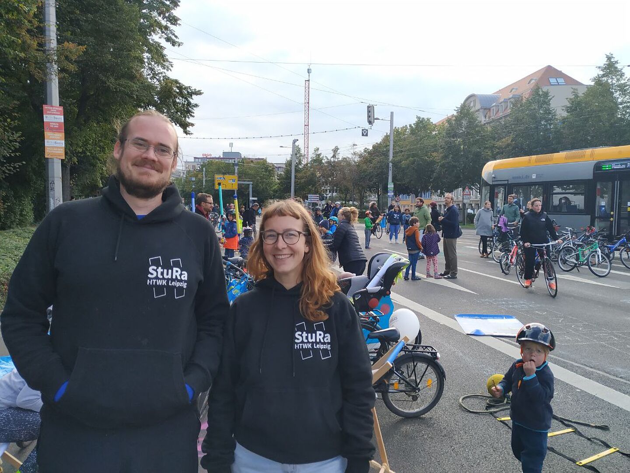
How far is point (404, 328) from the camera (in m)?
4.773
